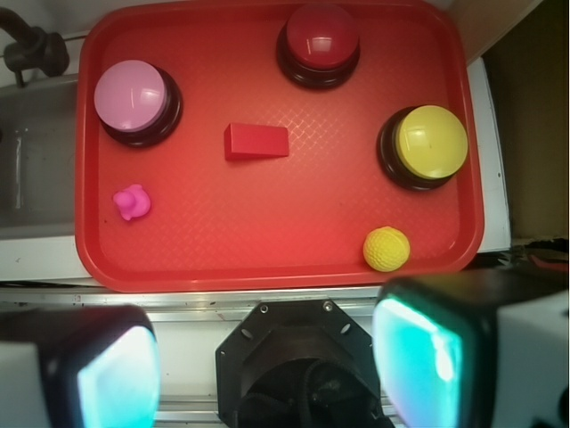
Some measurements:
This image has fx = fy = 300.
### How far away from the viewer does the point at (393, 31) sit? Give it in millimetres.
303

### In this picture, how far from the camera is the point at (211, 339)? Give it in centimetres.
28.3

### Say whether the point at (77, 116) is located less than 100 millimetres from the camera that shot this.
No

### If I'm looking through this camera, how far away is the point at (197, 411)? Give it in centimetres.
28.4

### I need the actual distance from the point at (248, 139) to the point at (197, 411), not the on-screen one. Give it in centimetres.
27.2

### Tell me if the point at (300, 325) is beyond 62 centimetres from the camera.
No

